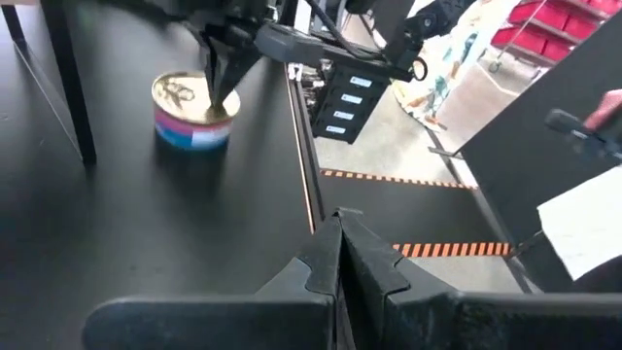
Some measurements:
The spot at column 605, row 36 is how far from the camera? Approx. 152 centimetres.
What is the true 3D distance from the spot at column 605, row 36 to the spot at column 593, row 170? Approx. 67 centimetres.
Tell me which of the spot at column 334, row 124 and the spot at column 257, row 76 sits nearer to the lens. The spot at column 257, row 76.
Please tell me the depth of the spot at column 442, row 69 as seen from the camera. Approx. 230 centimetres.
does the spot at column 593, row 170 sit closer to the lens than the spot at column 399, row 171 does Yep.
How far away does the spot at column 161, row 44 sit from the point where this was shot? Approx. 44 centimetres.
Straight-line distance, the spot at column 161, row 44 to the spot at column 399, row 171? Approx. 162 centimetres.
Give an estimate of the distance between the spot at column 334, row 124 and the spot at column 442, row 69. Approx. 195 centimetres.
